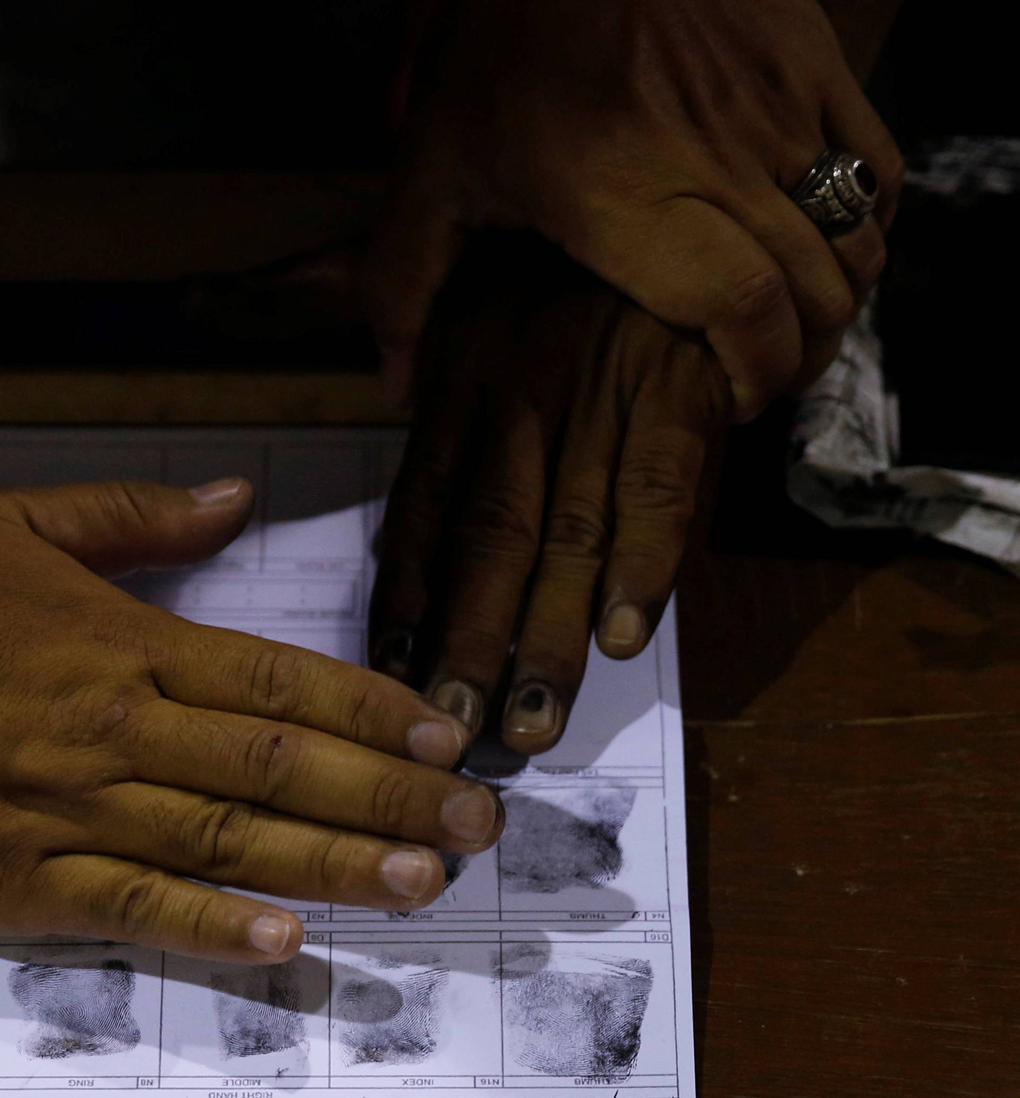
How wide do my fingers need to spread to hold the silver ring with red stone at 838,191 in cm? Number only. 1.9
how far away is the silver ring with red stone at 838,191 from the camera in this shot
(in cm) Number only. 39.7
